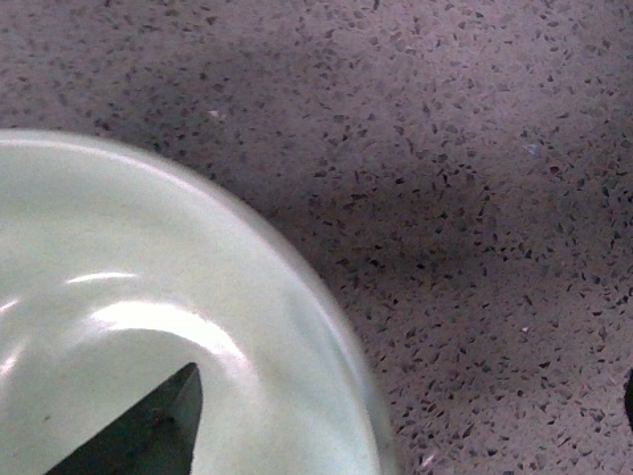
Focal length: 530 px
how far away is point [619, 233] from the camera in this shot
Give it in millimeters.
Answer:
135 millimeters
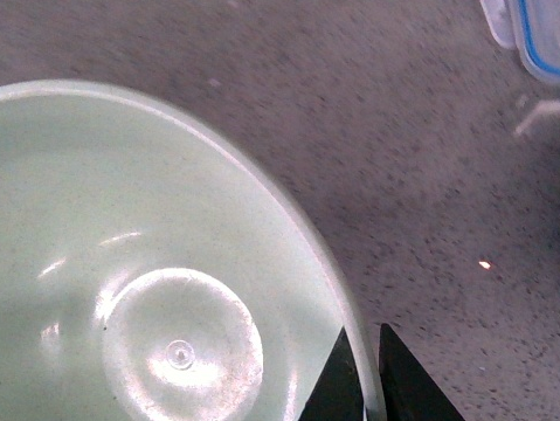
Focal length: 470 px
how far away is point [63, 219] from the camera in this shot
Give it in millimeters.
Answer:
142 millimeters
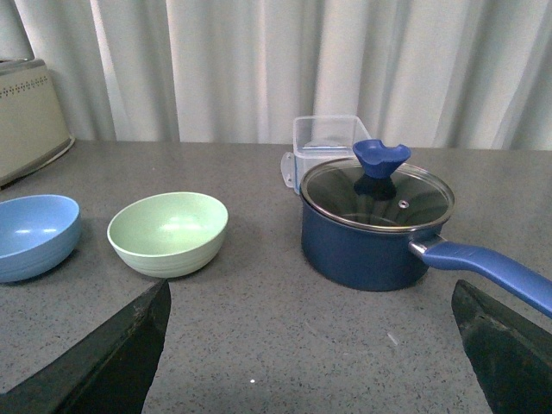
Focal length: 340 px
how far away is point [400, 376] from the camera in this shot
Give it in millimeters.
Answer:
289 millimeters
